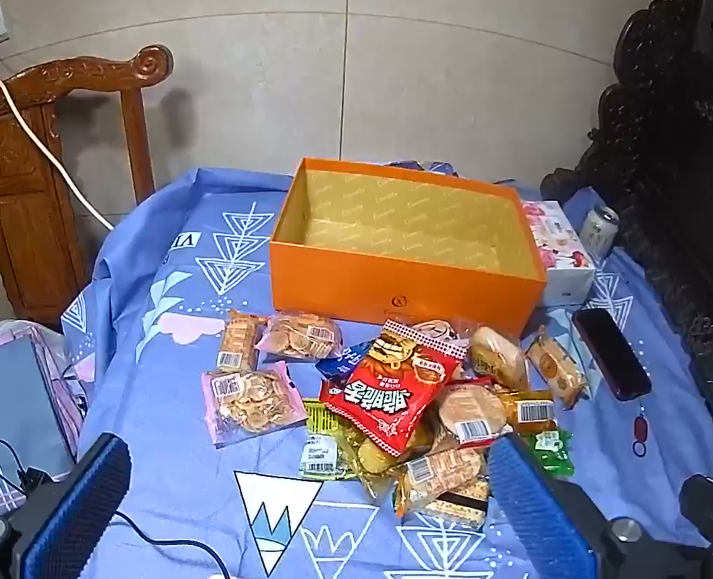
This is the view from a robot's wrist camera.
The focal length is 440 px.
The depth of the surface at column 45, row 178 is 59.0cm.
From the viewpoint of this photo, the surface at column 175, row 565 is 32.6cm away.
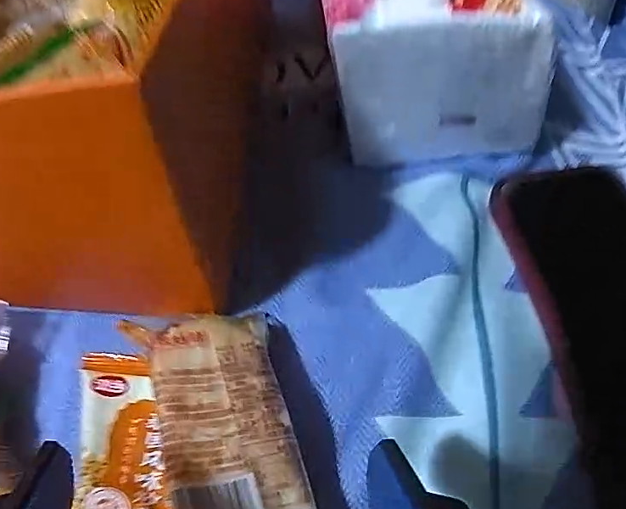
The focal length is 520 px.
The depth of the surface at column 117, row 18 is 18.1cm.
From the viewpoint of this photo, the surface at column 568, row 403 is 17.7cm away.
